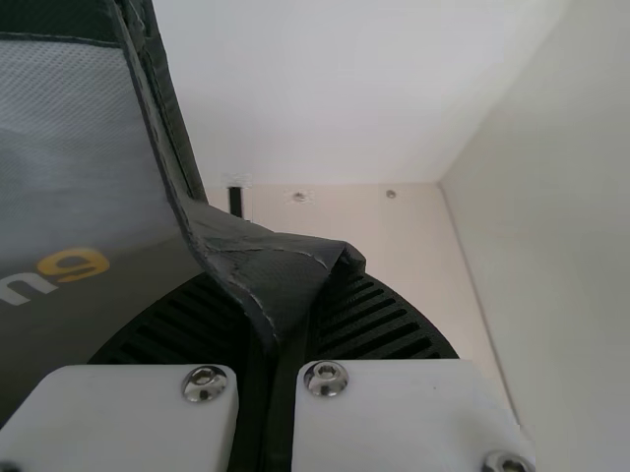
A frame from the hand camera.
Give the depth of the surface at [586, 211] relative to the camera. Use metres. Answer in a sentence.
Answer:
The surface at [586, 211] lies at roughly 0.352 m from the camera.
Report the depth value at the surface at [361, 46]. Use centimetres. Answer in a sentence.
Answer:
The surface at [361, 46] is at a depth of 37.6 cm.
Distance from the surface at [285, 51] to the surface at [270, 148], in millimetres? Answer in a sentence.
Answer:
Between the surface at [270, 148] and the surface at [285, 51], the distance is 142 mm.
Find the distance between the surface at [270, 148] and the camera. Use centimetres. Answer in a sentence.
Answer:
The camera sees the surface at [270, 148] at a depth of 49.1 cm.
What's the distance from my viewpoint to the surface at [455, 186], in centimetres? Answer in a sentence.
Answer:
The range from the camera to the surface at [455, 186] is 56.5 cm.
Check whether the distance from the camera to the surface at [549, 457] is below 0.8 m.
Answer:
Yes.
